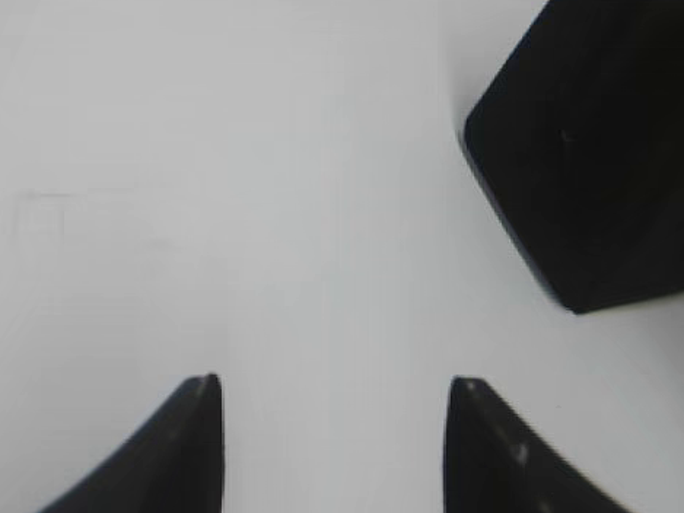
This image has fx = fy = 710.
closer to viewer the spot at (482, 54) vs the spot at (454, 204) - the spot at (454, 204)
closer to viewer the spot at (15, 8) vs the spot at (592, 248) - the spot at (592, 248)
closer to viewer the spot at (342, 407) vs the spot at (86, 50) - the spot at (342, 407)
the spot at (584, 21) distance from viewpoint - 15 inches
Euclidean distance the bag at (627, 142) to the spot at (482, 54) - 8 inches
